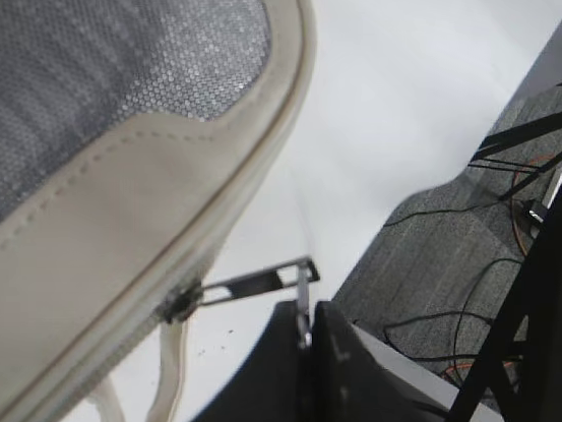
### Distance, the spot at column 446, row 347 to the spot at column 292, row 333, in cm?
Roughly 121.5 cm in a straight line.

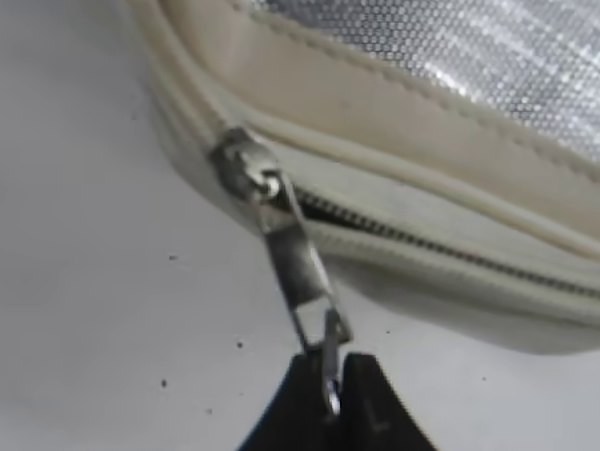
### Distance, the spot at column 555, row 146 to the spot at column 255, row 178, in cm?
Roughly 4.5 cm in a straight line.

